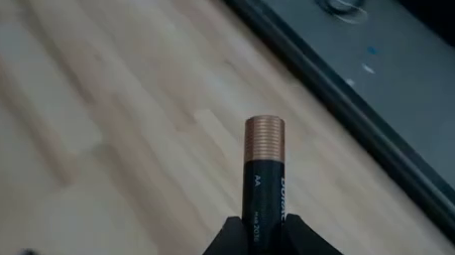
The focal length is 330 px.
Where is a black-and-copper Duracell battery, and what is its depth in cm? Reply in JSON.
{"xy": [263, 192], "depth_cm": 10.3}
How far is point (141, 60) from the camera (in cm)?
40.1
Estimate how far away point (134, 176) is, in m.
0.335
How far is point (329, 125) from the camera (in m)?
0.419
